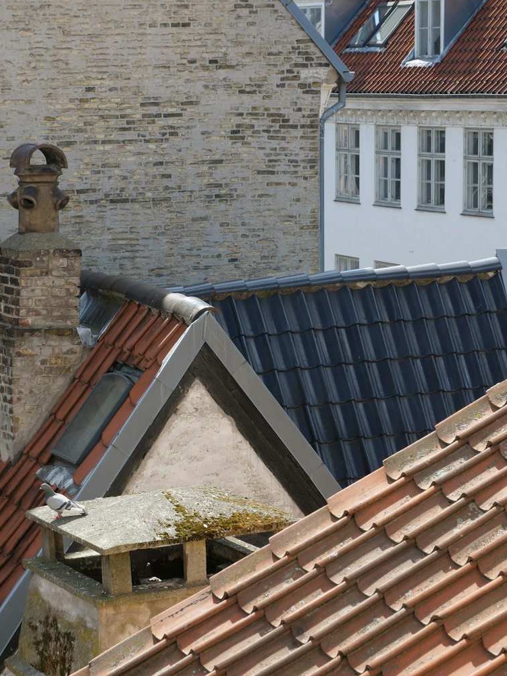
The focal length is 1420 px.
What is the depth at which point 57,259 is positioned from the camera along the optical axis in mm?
10017

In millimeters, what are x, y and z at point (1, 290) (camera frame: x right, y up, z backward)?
(-1816, 345, -10223)

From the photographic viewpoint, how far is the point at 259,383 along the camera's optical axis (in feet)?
30.2

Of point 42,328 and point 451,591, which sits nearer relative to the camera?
point 451,591

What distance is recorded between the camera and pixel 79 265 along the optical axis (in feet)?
32.9

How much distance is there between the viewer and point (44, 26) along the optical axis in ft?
44.9

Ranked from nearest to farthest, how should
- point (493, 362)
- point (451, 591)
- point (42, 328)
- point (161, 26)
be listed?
point (451, 591) → point (42, 328) → point (493, 362) → point (161, 26)

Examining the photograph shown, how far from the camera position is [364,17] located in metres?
33.6

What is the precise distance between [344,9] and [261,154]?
20227mm

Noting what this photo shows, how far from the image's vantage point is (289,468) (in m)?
9.60

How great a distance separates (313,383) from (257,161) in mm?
4365

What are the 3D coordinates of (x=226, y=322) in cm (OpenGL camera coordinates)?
(-21, 12, -1109)

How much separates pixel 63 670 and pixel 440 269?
634 centimetres

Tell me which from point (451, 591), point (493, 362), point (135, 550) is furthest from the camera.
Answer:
point (493, 362)

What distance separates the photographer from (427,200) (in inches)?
1233

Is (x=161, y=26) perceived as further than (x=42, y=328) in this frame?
Yes

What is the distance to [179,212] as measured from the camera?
1447 centimetres

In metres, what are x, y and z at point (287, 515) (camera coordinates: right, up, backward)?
(0.16, -0.86, -6.91)

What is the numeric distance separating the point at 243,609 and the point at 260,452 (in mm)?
4467

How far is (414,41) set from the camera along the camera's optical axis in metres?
31.2

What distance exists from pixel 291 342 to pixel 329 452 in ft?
3.13

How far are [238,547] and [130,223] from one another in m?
7.67

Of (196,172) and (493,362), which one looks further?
(196,172)
